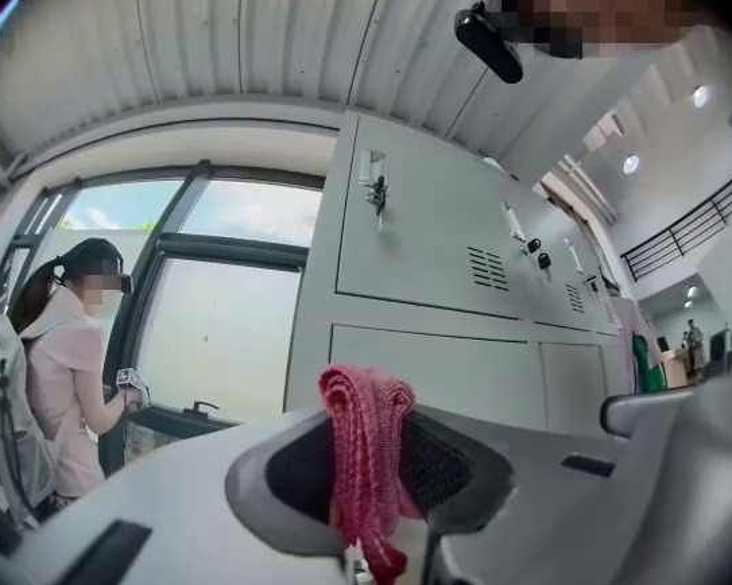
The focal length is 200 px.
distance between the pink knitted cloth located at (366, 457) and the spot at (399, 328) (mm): 131
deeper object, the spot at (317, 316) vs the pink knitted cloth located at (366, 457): spot at (317, 316)
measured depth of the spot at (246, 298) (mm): 833
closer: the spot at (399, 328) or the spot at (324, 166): spot at (399, 328)
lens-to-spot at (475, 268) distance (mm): 257
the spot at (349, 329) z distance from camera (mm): 178
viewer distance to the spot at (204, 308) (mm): 763
